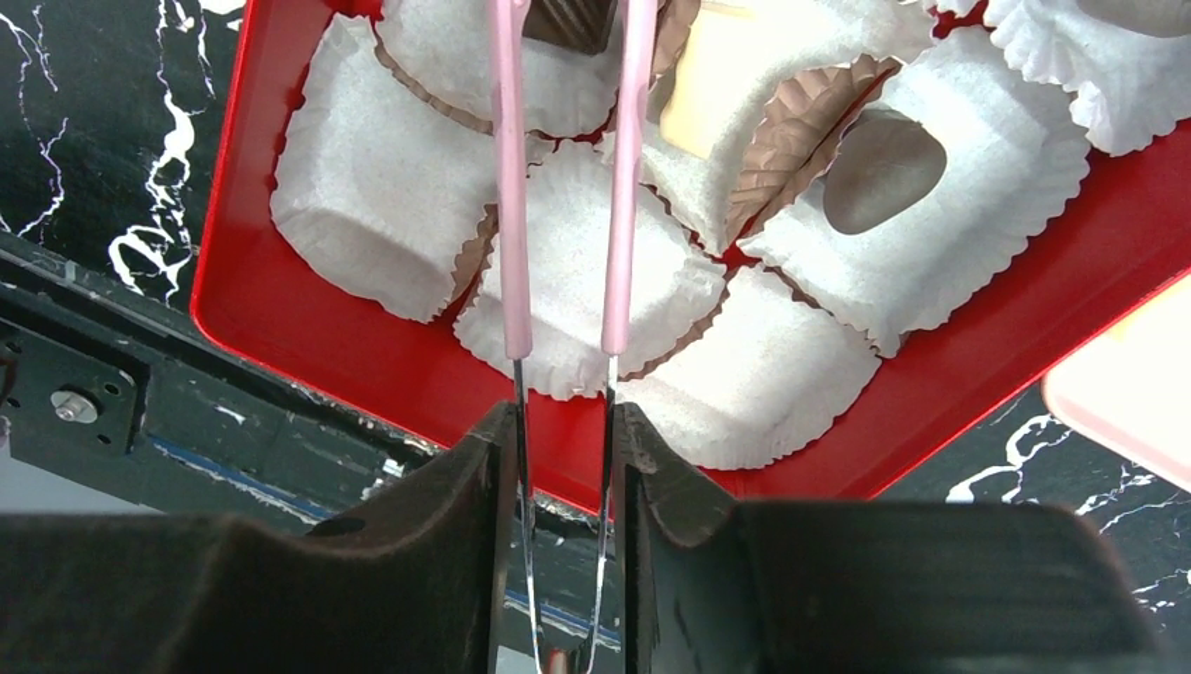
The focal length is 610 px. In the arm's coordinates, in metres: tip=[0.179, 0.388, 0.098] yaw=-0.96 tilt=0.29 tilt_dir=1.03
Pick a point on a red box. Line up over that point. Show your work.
Red box: at (386, 364)
Going straight down, the gripper lands at: (597, 273)
Error right in the picture ≈ -0.064 m
Error up in the picture ≈ -0.019 m
Picture right, in the arm's axes = (cos(yaw), sin(yaw)) = (cos(-0.96), sin(-0.96)) = (0.574, -0.819)
Picture up, in the arm's axes = (-sin(yaw), cos(yaw)) = (0.819, 0.574)
Move = error right × picture right + error up × picture up = -0.064 × (0.574, -0.819) + (-0.019) × (0.819, 0.574) = (-0.052, 0.042) m
Target = tip + move = (0.179, 0.388) + (-0.052, 0.042) = (0.127, 0.430) m
Distance to move = √((-0.052)² + 0.042²) = 0.067 m
Lined up before the move (within 0.02 m)? 0.067 ≥ 0.02, so no
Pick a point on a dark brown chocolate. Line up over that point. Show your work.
Dark brown chocolate: at (580, 35)
Going straight down, the gripper lands at: (597, 273)
Error right in the picture ≈ -0.003 m
Error up in the picture ≈ 0.076 m
Picture right, in the arm's axes = (cos(yaw), sin(yaw)) = (cos(-0.96), sin(-0.96)) = (0.574, -0.819)
Picture up, in the arm's axes = (-sin(yaw), cos(yaw)) = (0.819, 0.574)
Move = error right × picture right + error up × picture up = -0.003 × (0.574, -0.819) + 0.076 × (0.819, 0.574) = (0.061, 0.046) m
Target = tip + move = (0.179, 0.388) + (0.061, 0.046) = (0.240, 0.434) m
Distance to move = √(0.061² + 0.046²) = 0.076 m
Lined up before the move (within 0.02 m)? 0.076 ≥ 0.02, so no
